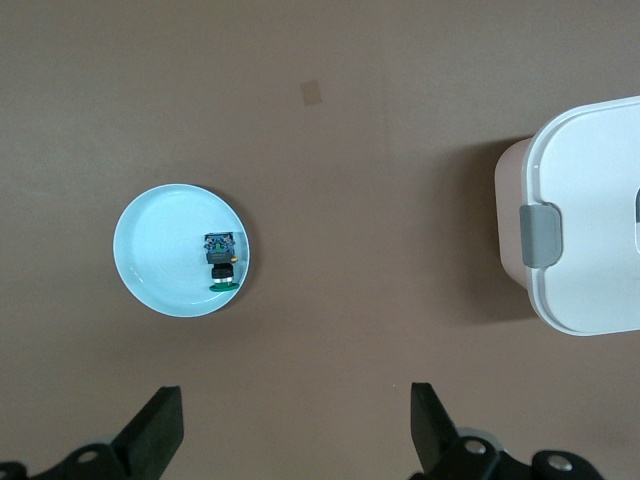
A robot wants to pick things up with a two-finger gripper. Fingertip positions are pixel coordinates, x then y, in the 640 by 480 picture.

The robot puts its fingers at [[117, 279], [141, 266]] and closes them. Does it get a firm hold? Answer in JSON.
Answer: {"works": true}

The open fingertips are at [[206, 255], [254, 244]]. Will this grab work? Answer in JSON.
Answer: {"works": true}

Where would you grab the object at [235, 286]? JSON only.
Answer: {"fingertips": [[197, 247], [253, 229]]}

